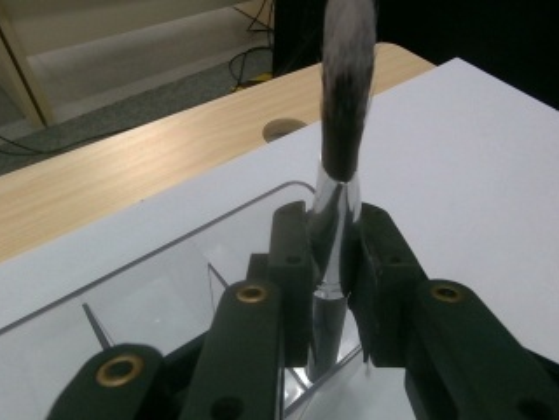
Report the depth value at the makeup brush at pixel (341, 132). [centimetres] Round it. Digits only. 7
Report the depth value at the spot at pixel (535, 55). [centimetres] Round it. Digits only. 79
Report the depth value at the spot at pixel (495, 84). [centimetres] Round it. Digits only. 41
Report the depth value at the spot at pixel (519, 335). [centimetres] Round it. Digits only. 22
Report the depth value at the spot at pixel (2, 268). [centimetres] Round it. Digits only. 22
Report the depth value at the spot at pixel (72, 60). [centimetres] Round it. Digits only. 159
